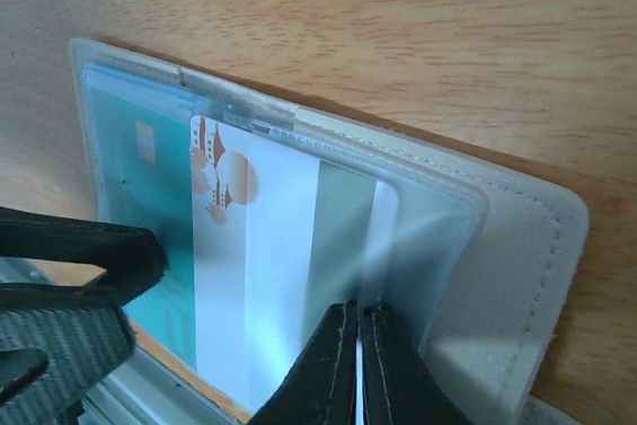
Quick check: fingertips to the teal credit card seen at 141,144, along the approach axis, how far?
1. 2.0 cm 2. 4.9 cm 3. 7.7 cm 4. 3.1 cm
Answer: 2
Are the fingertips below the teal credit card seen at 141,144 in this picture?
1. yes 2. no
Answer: 1
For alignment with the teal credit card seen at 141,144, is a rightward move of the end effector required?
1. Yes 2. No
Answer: 2
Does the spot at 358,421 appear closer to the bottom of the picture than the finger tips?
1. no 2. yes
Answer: 2
